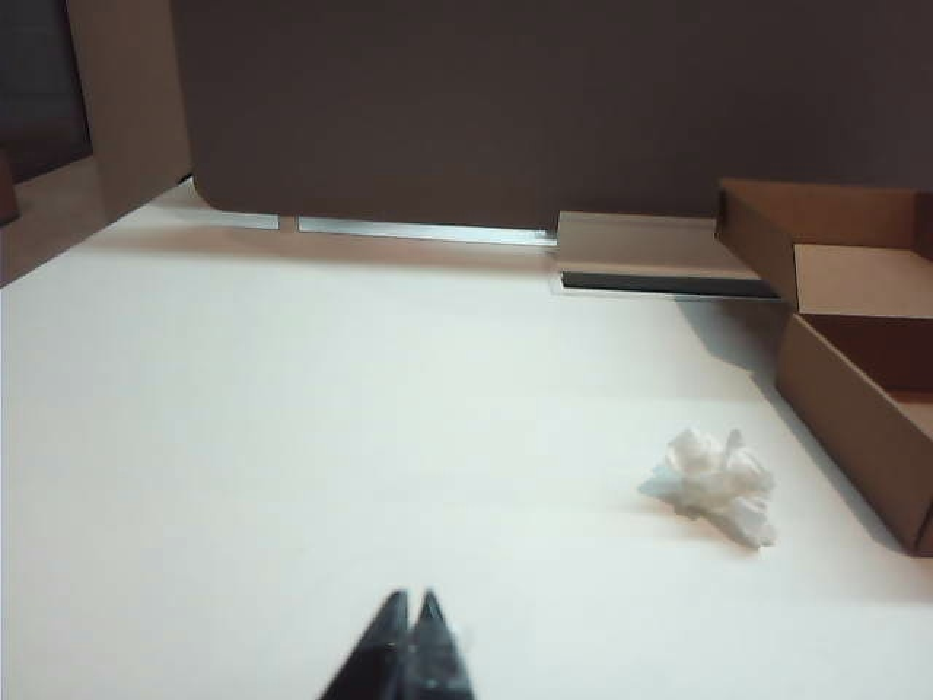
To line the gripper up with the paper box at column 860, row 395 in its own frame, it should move 236mm right and 138mm down.
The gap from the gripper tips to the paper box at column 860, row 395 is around 388mm.
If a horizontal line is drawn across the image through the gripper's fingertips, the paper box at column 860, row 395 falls above it.
